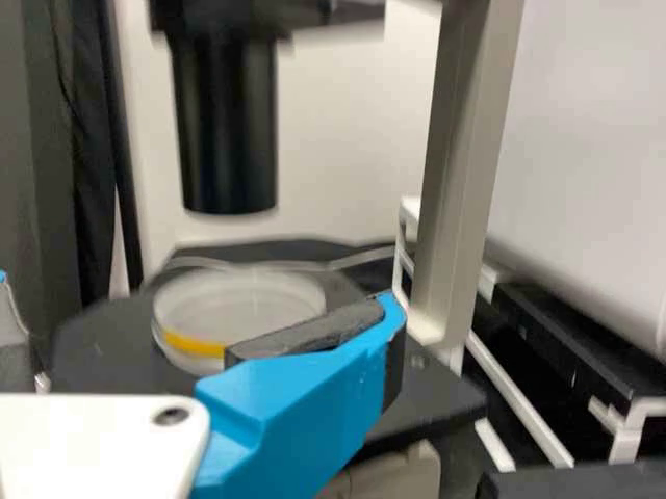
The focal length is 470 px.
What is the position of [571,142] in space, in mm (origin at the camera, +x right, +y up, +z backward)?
(152, 65, -297)

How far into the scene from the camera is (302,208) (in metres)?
0.801

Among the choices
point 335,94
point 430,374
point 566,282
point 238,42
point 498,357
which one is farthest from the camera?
point 335,94

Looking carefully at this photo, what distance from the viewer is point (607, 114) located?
26.8cm

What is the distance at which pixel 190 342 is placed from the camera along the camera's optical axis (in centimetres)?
20.8

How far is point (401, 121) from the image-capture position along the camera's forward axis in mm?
779

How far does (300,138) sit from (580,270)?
0.555m

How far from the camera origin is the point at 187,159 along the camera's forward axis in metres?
0.186

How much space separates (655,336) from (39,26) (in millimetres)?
880

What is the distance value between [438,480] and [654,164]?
200mm

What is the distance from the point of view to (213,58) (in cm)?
17.1

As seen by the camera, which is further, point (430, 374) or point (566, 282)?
point (566, 282)

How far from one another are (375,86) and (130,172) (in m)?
0.442

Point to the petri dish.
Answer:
[245, 304]

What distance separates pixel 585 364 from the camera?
0.269m

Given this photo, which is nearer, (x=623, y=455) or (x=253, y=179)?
(x=253, y=179)

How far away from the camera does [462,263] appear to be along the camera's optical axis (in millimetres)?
256

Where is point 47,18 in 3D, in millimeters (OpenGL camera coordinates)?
(-443, 357, -734)
